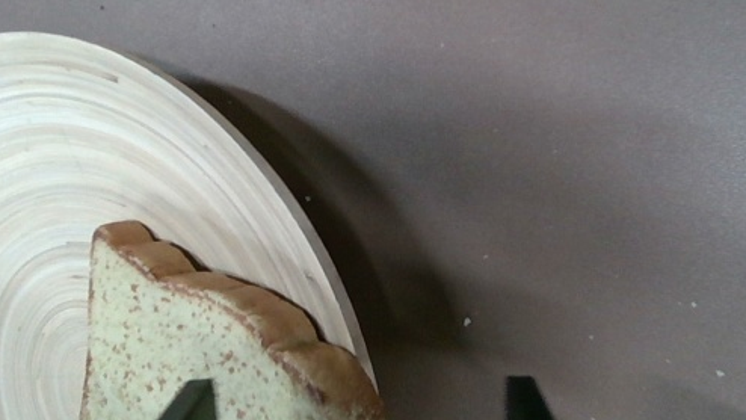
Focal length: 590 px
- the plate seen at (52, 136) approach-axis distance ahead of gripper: 8.0 cm
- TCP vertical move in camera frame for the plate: up
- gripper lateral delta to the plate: left: 12.9 cm
